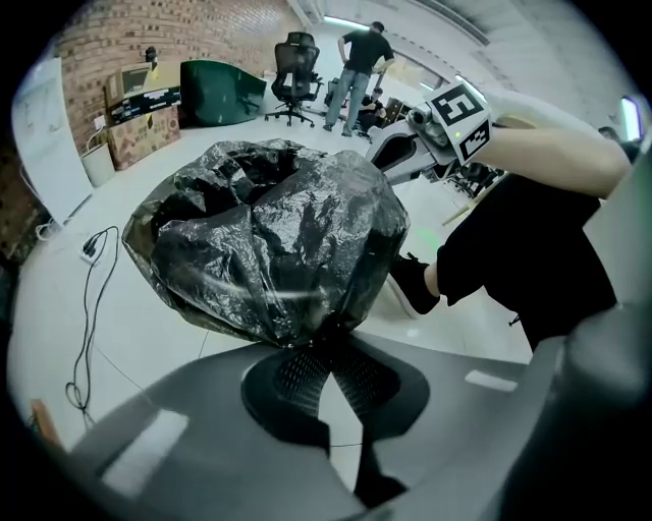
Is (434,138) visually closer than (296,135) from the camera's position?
Yes

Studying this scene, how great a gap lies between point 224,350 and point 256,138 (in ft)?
4.751

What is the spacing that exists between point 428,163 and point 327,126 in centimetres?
241.1

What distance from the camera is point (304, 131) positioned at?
4.861 feet

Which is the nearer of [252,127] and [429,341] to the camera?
[429,341]

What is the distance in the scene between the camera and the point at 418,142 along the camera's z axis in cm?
17.2

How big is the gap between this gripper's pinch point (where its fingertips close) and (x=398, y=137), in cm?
26.9

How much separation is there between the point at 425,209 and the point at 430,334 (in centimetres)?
95.8

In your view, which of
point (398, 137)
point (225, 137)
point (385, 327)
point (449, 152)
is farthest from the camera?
point (225, 137)

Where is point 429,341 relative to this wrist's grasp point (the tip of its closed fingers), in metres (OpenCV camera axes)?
(0.317, 0.223, 0.292)

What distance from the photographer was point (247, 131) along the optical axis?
1108 millimetres

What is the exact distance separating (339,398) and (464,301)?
677 millimetres

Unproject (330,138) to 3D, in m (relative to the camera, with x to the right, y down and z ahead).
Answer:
(0.032, -1.363, 1.541)

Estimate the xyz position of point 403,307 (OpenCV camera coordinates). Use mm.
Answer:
(248, 171, 457)

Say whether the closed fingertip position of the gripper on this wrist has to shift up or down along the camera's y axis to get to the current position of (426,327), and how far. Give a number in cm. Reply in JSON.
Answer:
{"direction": "down", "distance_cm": 18.6}

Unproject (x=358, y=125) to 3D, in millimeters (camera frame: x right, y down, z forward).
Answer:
(551, -2375, 2285)

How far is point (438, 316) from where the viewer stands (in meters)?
0.468

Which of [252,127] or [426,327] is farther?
[252,127]

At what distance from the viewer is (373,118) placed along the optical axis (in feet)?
7.063

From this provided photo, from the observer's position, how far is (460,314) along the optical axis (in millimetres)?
505

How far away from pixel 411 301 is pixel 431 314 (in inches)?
5.35

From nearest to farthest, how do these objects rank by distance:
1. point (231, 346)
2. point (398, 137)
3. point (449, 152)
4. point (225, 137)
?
point (449, 152) < point (398, 137) < point (231, 346) < point (225, 137)

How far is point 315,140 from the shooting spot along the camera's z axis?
4.366 ft

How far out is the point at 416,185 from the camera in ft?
4.353

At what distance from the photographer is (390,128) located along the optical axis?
0.194 meters

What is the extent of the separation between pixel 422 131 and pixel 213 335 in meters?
0.532

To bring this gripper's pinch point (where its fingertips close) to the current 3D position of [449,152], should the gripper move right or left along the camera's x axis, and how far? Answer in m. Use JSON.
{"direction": "right", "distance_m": 0.153}
